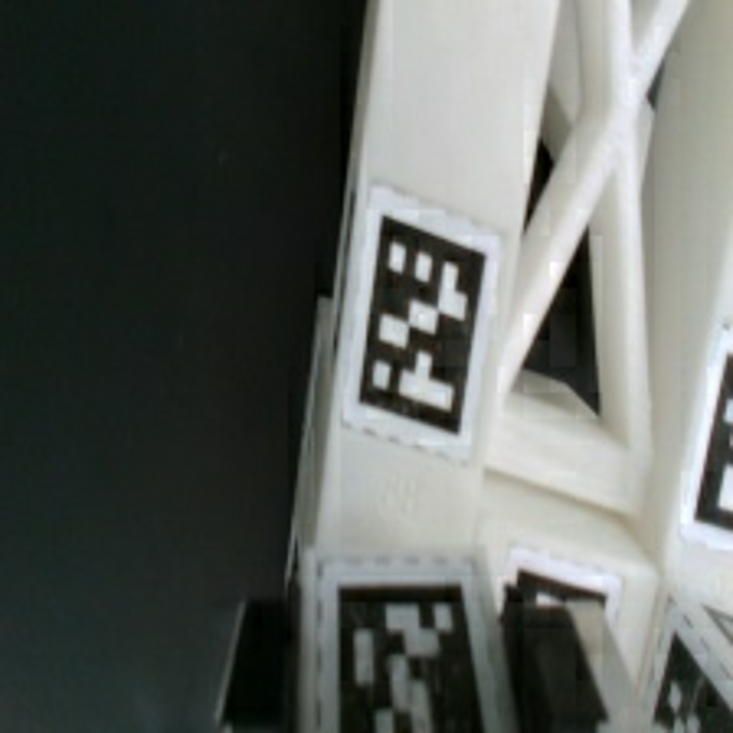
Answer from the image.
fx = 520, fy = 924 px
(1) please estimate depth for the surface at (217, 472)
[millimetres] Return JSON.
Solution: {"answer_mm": 197}
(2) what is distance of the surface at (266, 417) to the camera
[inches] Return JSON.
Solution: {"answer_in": 7.7}
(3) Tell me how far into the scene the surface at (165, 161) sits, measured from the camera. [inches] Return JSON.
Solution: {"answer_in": 7.1}
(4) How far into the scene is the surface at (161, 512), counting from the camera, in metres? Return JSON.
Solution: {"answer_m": 0.197}
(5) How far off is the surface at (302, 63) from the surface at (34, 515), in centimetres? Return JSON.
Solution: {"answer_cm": 13.6}
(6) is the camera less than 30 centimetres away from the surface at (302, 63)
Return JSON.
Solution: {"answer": true}
